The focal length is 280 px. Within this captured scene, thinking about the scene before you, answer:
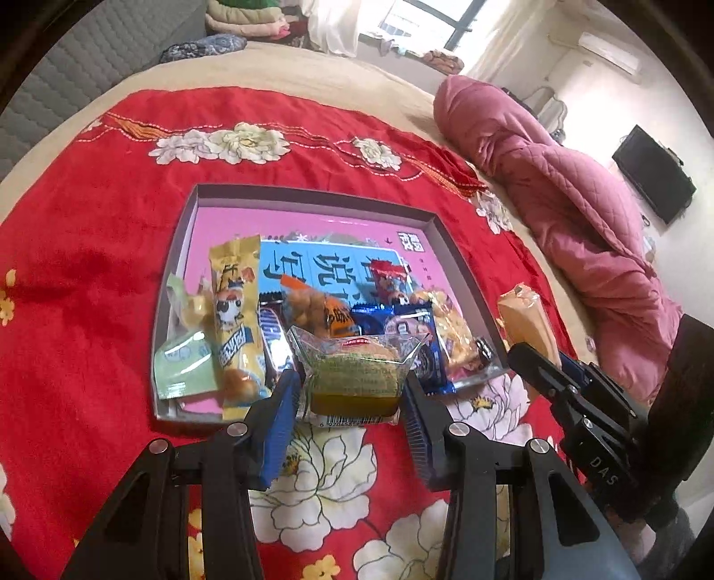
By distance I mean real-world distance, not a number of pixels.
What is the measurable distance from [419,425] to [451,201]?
1.432ft

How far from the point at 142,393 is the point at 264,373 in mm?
93

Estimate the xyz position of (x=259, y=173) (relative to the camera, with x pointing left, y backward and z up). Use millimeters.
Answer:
(115, -303, 165)

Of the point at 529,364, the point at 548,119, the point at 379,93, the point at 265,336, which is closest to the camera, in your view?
the point at 529,364

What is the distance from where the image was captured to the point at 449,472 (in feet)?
0.211

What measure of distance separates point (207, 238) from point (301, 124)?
314 millimetres

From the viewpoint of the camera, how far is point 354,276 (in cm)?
26.7

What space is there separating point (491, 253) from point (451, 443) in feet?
1.337

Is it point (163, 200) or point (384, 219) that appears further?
point (384, 219)

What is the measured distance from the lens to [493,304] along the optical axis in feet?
1.067

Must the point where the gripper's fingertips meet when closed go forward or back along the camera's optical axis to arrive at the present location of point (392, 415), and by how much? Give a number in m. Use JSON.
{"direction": "back", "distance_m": 0.023}

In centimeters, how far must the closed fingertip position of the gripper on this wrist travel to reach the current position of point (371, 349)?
2.9

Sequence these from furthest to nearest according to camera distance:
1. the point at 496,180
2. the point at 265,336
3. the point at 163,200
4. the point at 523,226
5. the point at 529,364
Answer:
the point at 496,180 > the point at 523,226 > the point at 163,200 > the point at 265,336 > the point at 529,364

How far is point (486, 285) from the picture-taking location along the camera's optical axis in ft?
1.100

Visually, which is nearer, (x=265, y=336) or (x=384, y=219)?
(x=265, y=336)

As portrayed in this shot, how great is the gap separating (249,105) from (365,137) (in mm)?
233

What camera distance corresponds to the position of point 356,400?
101mm

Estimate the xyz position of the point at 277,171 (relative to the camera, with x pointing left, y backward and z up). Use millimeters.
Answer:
(95, -314, 172)

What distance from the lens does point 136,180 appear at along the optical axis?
225 millimetres

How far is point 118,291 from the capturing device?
0.165m

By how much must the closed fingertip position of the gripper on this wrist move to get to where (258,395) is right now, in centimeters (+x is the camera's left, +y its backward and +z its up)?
(5.6, -2.4, -2.0)

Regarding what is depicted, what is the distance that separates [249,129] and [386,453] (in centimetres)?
46.2

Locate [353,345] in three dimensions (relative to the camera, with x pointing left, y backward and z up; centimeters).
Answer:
(-0.1, -10.8, -1.5)

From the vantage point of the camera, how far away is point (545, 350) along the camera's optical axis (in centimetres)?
13.6

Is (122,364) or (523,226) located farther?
(523,226)

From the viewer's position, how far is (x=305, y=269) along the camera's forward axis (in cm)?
25.1

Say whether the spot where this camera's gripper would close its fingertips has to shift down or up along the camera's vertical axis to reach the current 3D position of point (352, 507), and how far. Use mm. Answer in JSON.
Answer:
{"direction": "down", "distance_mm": 107}
